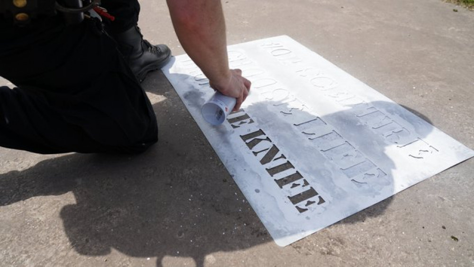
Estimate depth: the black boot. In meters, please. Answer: 1.75 m.
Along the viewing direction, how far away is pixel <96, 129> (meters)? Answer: 1.29 m.
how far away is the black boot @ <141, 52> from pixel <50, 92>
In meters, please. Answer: 0.57 m.
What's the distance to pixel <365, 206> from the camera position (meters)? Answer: 1.30 m.
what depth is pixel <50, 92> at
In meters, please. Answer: 1.24 m.
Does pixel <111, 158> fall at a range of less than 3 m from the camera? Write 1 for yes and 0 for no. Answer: 1
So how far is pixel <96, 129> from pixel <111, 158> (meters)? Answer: 0.15 m.
